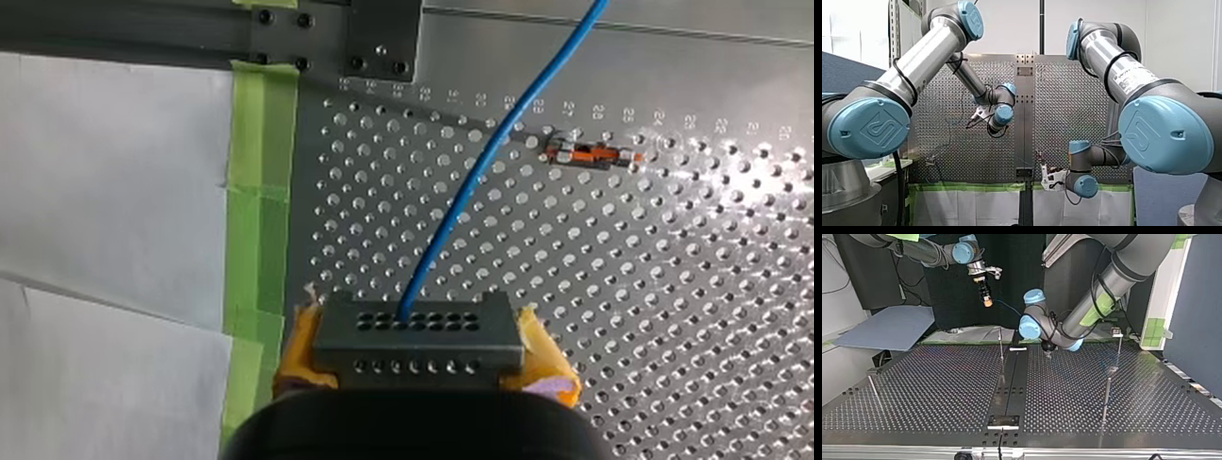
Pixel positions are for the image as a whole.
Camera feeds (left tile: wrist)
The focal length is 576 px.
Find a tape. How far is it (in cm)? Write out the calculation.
Location: (260, 144)
Edge pixels: (226, 254), (287, 258)
Size in pixels = sqrt((287 - 226)^2 + (258 - 254)^2) = 61 px
Physical size ≈ 5.1 cm
Distance = focal length * physical size / size in pixels = 576 * 5.1 / 61 = 48.2 cm
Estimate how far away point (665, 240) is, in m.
0.41
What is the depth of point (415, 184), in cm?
42.6
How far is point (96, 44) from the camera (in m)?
0.45
